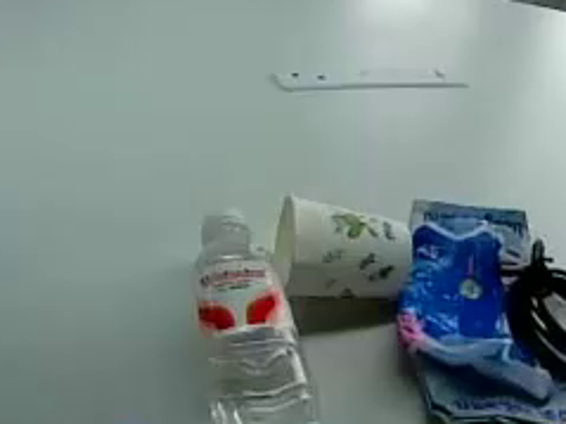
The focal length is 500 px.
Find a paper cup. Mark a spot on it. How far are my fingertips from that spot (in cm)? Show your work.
Where the fingertips would meet: pixel (346, 414), depth ≈ 12.4 cm
Paper cup: pixel (332, 249), depth ≈ 29.8 cm
Forward = object depth - fingertip depth = 29.8 - 12.4 = 17.4 cm
Right of the fingertips ≈ -1.2 cm
Down from the fingertips ≈ -3.4 cm
Straight-line distance = sqrt(forward^2 + right^2 + down^2) = sqrt(17.4^2 + (-1.2)^2 + (-3.4)^2) = 17.8 cm
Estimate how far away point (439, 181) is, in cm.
48.7
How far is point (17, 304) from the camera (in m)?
0.28
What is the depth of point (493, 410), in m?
0.26
